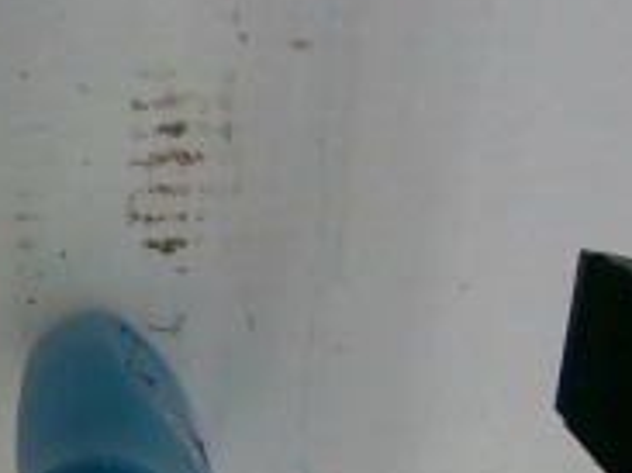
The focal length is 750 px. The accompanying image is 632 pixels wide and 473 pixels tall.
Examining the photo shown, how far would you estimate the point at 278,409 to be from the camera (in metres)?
0.32

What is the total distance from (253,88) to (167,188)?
52 millimetres

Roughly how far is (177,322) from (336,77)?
0.12 m

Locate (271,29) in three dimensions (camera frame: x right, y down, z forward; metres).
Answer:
(-0.018, -0.081, 0.296)

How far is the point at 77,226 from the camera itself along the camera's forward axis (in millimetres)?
280

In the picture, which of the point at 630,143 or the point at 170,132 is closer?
the point at 170,132

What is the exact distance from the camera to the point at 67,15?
270 millimetres

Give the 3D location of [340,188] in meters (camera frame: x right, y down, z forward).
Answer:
(0.009, -0.020, 0.312)

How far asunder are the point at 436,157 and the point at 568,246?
74 mm

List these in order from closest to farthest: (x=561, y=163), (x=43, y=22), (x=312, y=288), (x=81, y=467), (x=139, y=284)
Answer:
(x=81, y=467) → (x=43, y=22) → (x=139, y=284) → (x=312, y=288) → (x=561, y=163)

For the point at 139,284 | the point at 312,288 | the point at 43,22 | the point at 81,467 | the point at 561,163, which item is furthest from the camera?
the point at 561,163

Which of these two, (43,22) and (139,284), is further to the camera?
(139,284)

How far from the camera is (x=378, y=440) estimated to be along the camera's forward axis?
33.2cm

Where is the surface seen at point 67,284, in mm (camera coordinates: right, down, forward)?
(-97, 19, 281)

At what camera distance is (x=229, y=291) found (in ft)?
0.99

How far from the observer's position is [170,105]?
286 mm

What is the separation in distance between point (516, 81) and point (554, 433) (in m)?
0.16

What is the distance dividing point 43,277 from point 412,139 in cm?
15.9

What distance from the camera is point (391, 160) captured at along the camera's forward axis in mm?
318

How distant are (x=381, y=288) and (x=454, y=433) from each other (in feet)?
0.25

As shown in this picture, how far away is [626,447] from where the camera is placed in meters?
0.10

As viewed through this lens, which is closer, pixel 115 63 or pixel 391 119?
pixel 115 63

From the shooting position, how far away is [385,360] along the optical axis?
1.077 feet
